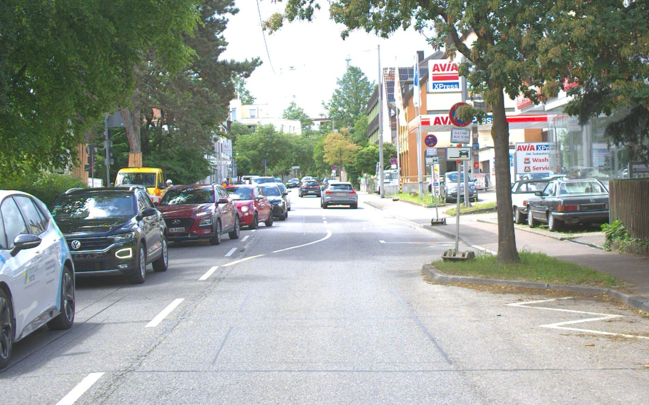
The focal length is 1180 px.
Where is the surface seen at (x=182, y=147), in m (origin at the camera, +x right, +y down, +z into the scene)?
(-9.14, -3.49, 75.98)

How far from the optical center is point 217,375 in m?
8.98

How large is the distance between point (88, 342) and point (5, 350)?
4.67ft

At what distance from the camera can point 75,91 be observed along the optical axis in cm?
3452

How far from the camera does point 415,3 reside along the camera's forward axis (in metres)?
17.7

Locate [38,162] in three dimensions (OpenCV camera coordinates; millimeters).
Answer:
(-9952, -1391, 40996)

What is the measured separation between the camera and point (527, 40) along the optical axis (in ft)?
54.1

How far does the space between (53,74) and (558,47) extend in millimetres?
21065

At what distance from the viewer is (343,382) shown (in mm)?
8800

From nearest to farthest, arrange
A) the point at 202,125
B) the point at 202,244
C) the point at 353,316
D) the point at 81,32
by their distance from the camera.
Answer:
the point at 353,316
the point at 202,244
the point at 81,32
the point at 202,125

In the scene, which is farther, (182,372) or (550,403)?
(182,372)

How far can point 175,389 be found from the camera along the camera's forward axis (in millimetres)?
8536

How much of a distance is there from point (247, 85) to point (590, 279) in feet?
117

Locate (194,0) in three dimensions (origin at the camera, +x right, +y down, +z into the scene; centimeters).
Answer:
(-367, -568, 3331)

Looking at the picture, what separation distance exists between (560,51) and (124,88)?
23.7 metres

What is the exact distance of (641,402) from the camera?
26.8 feet

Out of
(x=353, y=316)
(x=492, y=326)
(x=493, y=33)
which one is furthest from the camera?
(x=493, y=33)

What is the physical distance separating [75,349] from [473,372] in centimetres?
374

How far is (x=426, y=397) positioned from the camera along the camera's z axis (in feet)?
27.3

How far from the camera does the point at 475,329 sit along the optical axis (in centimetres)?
1191

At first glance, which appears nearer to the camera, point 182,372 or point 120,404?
point 120,404

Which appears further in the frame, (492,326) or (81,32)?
(81,32)

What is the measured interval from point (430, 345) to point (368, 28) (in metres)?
11.3
